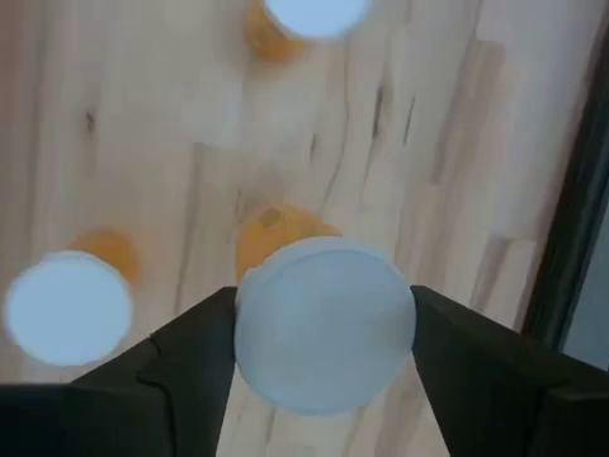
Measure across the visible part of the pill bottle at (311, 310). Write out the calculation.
Actual size ≈ 4.2 cm
Edge pixels: (236, 309), (415, 312)
Size in pixels = √((415 - 236)² + (312 - 309)²) = 179 px
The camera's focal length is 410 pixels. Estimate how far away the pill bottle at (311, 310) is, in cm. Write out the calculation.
Depth = focal length · actual size / size in pixels = 410 · 4.2 / 179 = 9.6 cm
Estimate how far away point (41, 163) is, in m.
0.205
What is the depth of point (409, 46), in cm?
23.8
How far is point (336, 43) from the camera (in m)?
0.228
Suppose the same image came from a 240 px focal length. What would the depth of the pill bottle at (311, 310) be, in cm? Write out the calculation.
Depth = focal length · actual size / size in pixels = 240 · 4.2 / 179 = 5.6 cm
